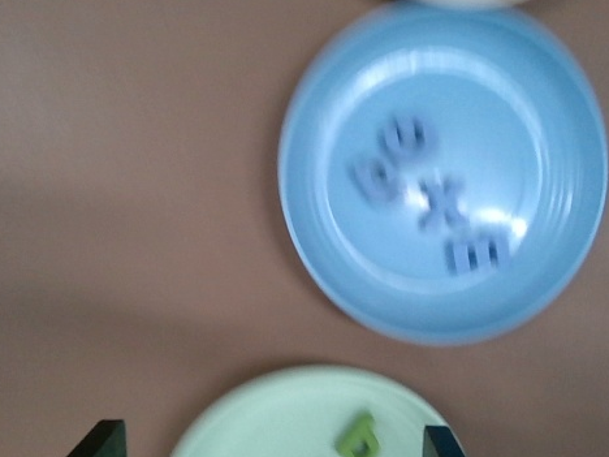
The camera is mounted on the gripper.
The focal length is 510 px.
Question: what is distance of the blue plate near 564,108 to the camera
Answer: I'd estimate 30.3 centimetres.

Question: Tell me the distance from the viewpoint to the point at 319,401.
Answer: Approximately 30.1 centimetres.

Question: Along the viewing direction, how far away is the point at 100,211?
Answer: Looks like 29.4 centimetres.

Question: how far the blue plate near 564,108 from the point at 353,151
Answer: That's roughly 13.0 centimetres.

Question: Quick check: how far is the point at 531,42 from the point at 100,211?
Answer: Close to 26.7 centimetres.

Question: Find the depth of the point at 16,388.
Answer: Looks like 29.5 centimetres.

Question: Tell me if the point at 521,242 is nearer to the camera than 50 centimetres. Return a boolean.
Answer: true

